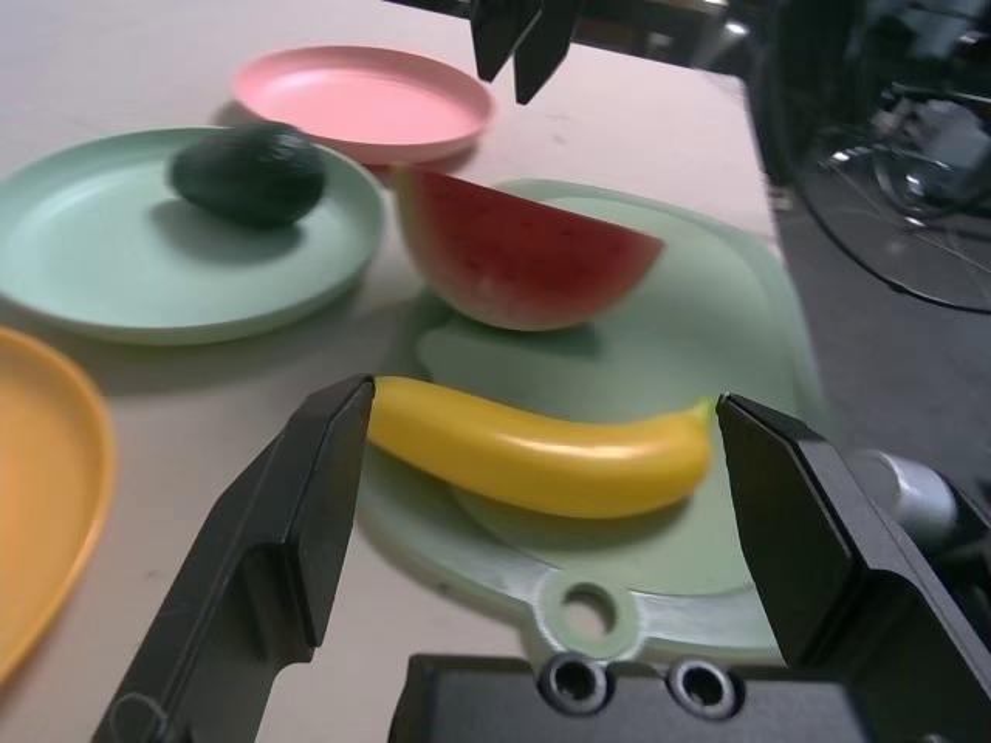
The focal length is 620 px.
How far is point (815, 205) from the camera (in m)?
2.201
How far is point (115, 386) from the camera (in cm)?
25.8
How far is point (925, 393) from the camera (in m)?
1.491
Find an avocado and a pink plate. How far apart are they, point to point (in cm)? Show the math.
Avocado: pixel (253, 174), depth ≈ 31.0 cm
Pink plate: pixel (383, 107), depth ≈ 47.8 cm
Difference in the image plane ≈ 11.3 cm
Depth difference = 47.8 - 31.0 = 16.8 cm
Straight-line distance = sqrt(difference in the image plane^2 + depth difference^2) = sqrt(11.3^2 + 16.8^2) = 20.2 cm
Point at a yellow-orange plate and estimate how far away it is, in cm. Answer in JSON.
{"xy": [56, 437], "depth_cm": 22.5}
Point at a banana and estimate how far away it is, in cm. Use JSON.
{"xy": [562, 468], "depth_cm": 21.1}
